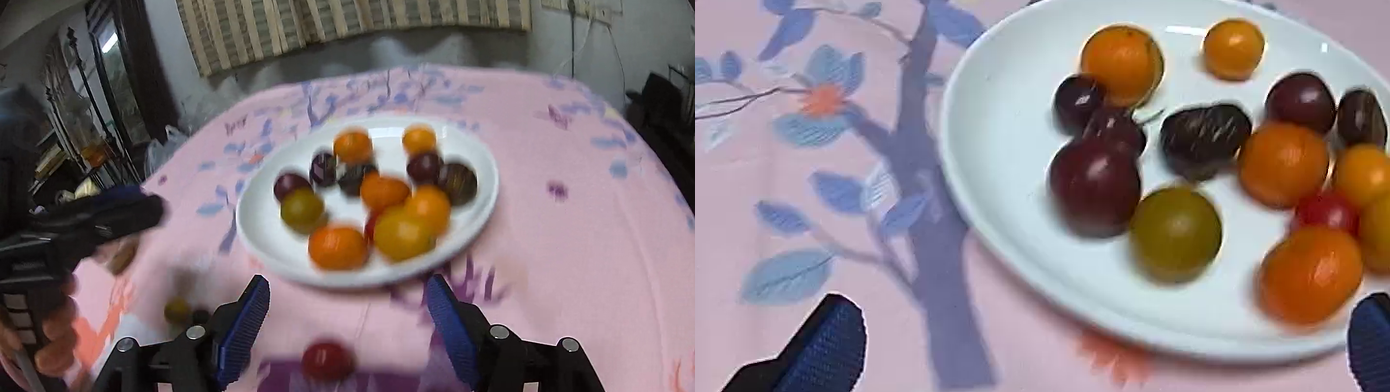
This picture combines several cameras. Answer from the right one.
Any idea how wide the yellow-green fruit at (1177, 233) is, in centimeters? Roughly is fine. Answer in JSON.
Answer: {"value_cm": 4}
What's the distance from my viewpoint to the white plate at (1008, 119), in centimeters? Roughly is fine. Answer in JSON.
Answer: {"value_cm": 30}
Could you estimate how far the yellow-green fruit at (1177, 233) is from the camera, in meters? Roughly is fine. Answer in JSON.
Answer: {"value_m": 0.23}
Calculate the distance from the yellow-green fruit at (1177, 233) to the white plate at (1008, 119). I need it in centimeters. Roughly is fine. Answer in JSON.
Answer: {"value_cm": 11}
